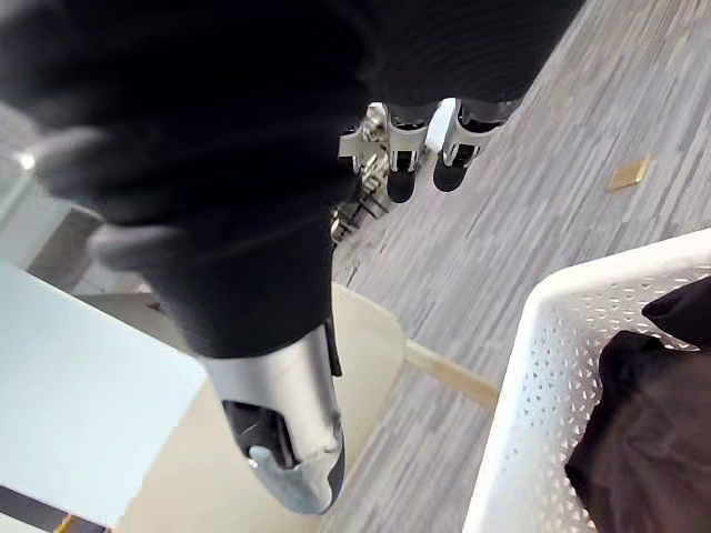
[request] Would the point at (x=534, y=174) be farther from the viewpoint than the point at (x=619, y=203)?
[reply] yes
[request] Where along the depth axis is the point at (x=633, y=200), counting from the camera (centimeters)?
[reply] approx. 96.4 cm
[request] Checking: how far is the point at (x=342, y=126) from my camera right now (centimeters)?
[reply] approx. 5.4 cm
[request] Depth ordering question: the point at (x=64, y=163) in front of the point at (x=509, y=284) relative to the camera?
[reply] yes
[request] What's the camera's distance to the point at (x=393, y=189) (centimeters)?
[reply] approx. 19.5 cm
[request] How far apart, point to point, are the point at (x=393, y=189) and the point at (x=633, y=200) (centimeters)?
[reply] approx. 112.5 cm
